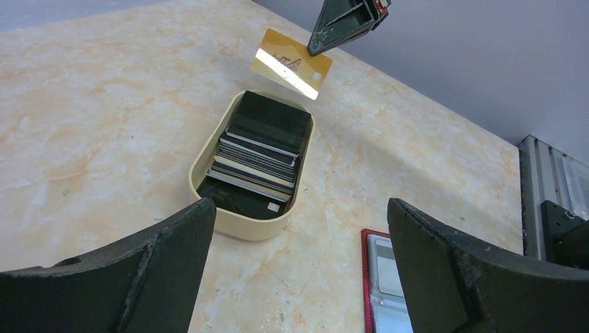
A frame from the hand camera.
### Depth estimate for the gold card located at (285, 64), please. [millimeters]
~352 millimeters

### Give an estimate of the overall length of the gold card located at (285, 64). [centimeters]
~8.3 centimeters

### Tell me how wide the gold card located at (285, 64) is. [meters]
~0.055 meters

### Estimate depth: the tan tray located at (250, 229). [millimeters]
~261 millimeters

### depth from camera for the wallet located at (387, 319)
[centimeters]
~26.4 centimeters

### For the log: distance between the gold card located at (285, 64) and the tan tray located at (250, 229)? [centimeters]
~19.9 centimeters

